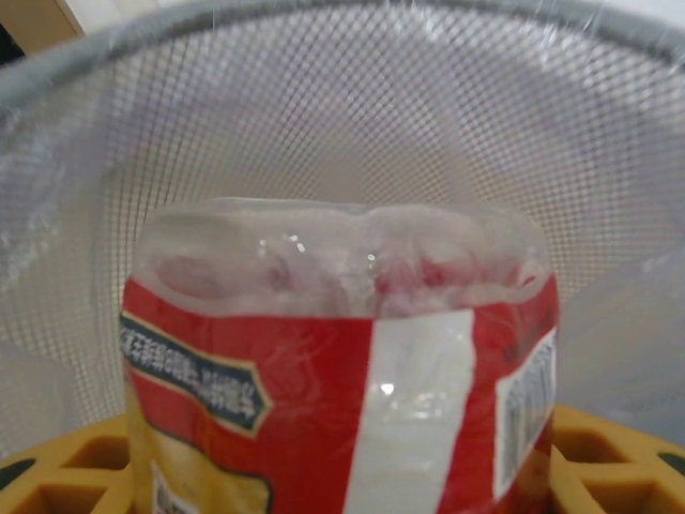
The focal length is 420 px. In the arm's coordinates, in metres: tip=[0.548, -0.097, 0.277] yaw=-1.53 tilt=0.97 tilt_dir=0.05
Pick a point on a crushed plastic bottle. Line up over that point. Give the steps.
Crushed plastic bottle: at (343, 353)
Spot straight below the gripper: (341, 406)
Offset right in the picture ≈ 0.001 m
Offset up in the picture ≈ -0.001 m
Picture right, in the arm's axes = (cos(yaw), sin(yaw)) = (cos(-1.53), sin(-1.53)) = (0.041, -0.999)
Picture up, in the arm's axes = (-sin(yaw), cos(yaw)) = (0.999, 0.041)
Move = offset right · picture right + offset up · picture up = 0.001 · (0.041, -0.999) + (-0.001) · (0.999, 0.041) = (-0.001, -0.001) m
New position = tip + move = (0.548, -0.097) + (-0.001, -0.001) = (0.547, -0.098) m
Length of the move = √((-0.001)² + (-0.001)²) = 0.001 m
Lined up before the move (within 0.02 m)? 0.001 < 0.02, so yes
